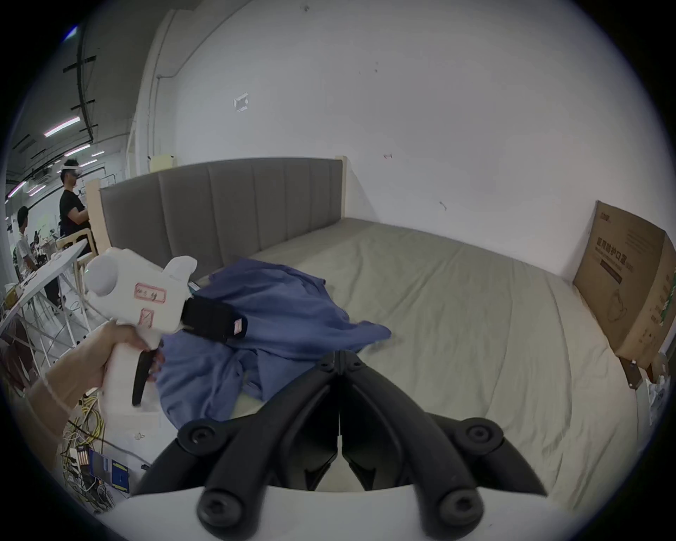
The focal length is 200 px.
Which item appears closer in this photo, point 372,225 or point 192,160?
point 372,225

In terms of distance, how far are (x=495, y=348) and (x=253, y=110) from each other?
81.90 inches

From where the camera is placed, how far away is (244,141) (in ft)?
4.67

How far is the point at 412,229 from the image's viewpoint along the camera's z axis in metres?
1.03

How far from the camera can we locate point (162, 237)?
0.40m

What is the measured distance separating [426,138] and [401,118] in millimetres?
179

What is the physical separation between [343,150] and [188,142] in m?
2.70

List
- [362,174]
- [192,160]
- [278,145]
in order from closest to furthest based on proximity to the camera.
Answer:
[362,174], [278,145], [192,160]

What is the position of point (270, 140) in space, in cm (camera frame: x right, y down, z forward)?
(-52.5, -102.3, 129.8)

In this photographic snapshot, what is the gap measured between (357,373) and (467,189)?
107.0 cm

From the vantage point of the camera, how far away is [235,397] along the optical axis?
9.47 inches

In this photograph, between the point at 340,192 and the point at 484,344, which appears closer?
the point at 484,344

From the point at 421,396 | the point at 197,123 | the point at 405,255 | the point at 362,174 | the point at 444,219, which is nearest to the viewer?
the point at 421,396

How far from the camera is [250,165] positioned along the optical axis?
1.904ft

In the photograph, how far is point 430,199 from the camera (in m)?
0.94

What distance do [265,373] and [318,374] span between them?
0.825 ft

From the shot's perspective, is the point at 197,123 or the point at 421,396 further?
the point at 197,123

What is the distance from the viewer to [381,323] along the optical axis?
0.41m

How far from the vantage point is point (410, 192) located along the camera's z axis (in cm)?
98.2

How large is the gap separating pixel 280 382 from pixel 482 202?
1.09m

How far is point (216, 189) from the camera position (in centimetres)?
50.2

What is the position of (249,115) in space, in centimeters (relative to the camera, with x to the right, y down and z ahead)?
(-76.7, -135.4, 128.5)

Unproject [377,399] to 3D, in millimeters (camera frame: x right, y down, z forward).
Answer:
(15, 48, 64)
